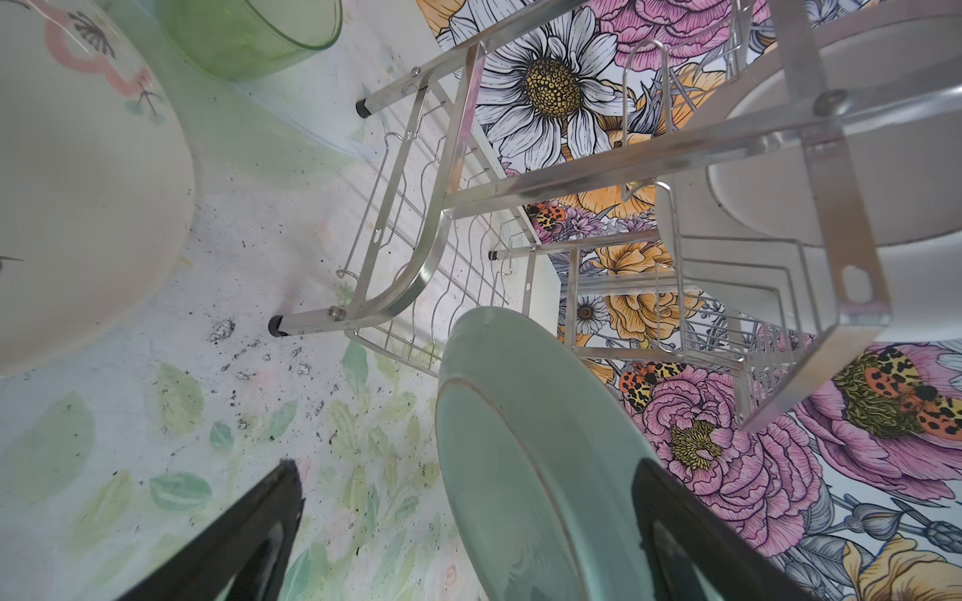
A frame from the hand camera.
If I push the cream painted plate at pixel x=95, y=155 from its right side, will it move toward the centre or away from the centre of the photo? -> away from the centre
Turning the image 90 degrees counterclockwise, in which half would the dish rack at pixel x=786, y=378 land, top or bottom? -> top
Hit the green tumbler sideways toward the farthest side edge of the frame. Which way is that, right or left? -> right
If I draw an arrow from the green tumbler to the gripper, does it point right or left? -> right
